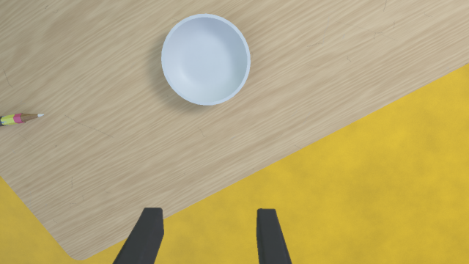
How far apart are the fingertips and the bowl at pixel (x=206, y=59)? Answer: about 21.2 cm
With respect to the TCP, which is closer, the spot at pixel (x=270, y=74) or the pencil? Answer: the spot at pixel (x=270, y=74)
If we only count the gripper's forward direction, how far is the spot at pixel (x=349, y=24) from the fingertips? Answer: about 20.6 cm
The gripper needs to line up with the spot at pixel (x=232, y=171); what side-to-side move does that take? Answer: 0.8 cm right
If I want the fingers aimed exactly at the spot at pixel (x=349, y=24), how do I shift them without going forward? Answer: 12.2 cm right, then 8.1 cm up
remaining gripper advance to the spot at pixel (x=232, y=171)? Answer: about 20.6 cm
